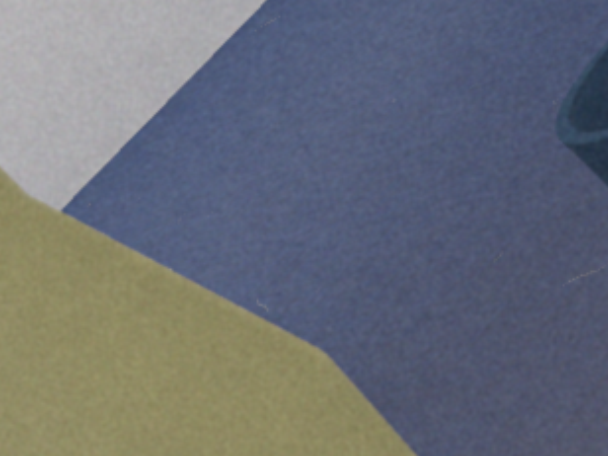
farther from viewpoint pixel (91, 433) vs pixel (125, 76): pixel (125, 76)
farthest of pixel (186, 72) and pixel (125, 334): pixel (186, 72)
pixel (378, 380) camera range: 81.8 cm
